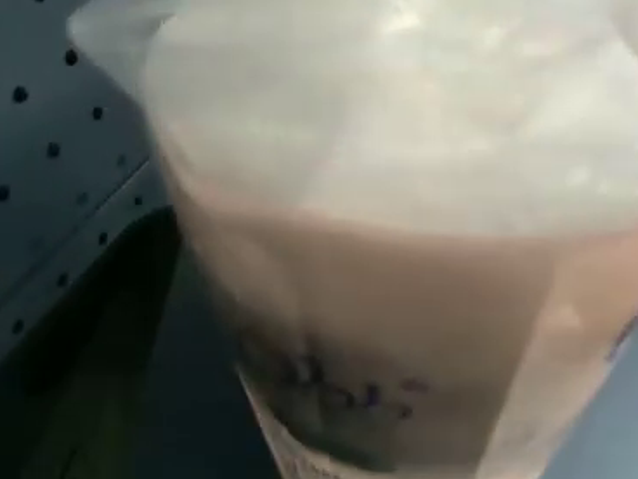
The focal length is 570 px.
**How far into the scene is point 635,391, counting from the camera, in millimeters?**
222 millimeters.

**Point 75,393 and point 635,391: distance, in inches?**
They're about 8.6 inches apart.

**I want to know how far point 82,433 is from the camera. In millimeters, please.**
That's 85 millimeters.

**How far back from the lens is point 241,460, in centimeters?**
Roughly 23.2 centimeters.

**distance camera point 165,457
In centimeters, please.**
Estimated at 23.6 centimeters.

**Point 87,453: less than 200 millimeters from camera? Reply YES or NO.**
YES

